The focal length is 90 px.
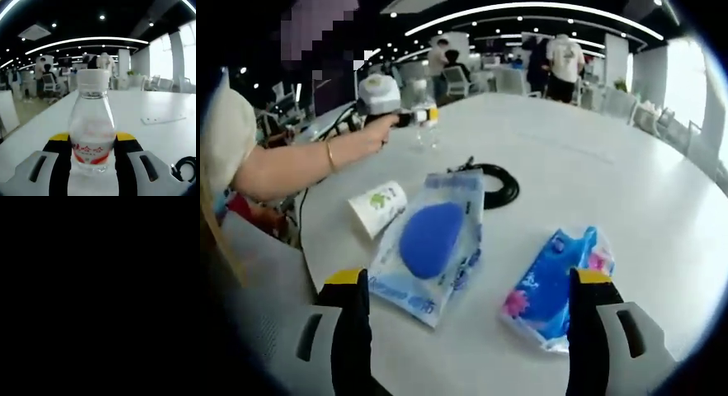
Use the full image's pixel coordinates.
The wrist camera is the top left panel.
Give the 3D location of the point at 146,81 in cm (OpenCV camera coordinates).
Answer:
(170.7, -56.8, 269.1)

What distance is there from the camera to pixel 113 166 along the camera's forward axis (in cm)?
13.1

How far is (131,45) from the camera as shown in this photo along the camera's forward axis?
14.143ft

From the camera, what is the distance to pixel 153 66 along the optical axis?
326.7 centimetres

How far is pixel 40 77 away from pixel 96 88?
3.111 meters

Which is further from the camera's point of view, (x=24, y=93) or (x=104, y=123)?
(x=24, y=93)

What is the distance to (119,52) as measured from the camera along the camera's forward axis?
15.488 feet

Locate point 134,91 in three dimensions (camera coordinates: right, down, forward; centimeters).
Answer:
(36.8, -6.2, 81.5)

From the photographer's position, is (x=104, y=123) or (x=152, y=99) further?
(x=152, y=99)

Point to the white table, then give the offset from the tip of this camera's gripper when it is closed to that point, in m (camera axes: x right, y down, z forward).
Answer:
[154,106], offset (0.342, 0.003, 0.305)

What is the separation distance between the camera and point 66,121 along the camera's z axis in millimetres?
298

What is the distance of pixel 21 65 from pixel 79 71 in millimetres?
5481

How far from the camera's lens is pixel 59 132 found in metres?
0.230

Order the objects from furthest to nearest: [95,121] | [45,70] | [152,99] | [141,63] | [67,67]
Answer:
1. [141,63]
2. [67,67]
3. [45,70]
4. [152,99]
5. [95,121]

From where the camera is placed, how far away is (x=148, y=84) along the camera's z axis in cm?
260.2

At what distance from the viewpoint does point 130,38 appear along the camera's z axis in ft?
10.997

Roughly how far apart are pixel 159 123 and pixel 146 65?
4639mm

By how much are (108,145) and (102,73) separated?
0.231 feet

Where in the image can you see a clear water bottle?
[92, 126]
